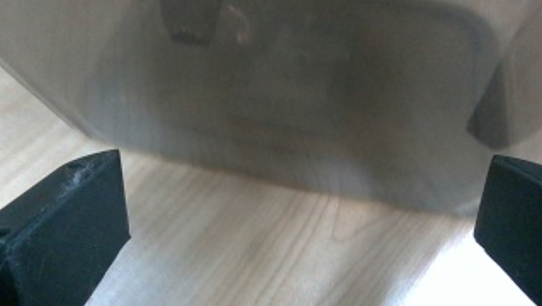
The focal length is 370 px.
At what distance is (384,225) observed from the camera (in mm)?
145

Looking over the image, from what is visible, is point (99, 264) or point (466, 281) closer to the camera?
point (99, 264)

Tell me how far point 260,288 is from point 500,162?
0.291ft

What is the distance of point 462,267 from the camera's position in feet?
0.45

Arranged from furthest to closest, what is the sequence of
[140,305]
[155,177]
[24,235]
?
[155,177], [140,305], [24,235]

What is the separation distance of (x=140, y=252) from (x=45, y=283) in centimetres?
8.0

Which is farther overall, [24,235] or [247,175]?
[247,175]

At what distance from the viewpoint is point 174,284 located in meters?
0.13

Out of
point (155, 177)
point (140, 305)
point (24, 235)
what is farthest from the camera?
point (155, 177)

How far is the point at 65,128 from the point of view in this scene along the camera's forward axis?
6.40 inches

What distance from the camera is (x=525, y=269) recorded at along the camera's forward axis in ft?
0.24

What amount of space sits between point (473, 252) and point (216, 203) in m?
0.10

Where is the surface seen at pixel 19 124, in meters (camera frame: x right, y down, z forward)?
(-0.113, -0.013, 0.163)

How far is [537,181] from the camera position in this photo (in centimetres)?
7.1

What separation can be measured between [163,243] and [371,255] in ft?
0.26

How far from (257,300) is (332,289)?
27 mm

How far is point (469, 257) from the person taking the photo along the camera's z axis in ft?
0.46

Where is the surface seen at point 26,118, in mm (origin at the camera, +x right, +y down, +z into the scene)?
(-111, -16, 165)

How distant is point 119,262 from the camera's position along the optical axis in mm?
136

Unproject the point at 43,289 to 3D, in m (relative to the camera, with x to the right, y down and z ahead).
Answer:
(-0.038, 0.023, 0.060)

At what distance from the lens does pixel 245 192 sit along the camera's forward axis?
15.0cm

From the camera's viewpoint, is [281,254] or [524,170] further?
[281,254]

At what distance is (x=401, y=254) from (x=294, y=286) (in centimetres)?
4.3
